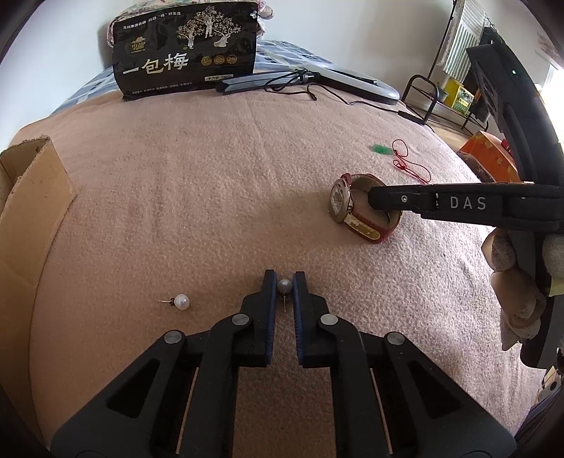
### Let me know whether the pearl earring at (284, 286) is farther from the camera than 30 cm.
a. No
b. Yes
a. No

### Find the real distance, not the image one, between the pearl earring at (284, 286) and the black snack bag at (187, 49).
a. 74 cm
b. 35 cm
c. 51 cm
b. 35 cm

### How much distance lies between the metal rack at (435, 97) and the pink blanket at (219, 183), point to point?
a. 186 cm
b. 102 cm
a. 186 cm

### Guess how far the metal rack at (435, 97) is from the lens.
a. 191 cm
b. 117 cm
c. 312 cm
b. 117 cm

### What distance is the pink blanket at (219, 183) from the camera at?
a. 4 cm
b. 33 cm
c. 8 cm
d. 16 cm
d. 16 cm

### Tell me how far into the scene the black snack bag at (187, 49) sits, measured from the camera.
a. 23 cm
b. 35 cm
a. 23 cm

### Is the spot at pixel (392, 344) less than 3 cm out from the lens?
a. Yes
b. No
b. No

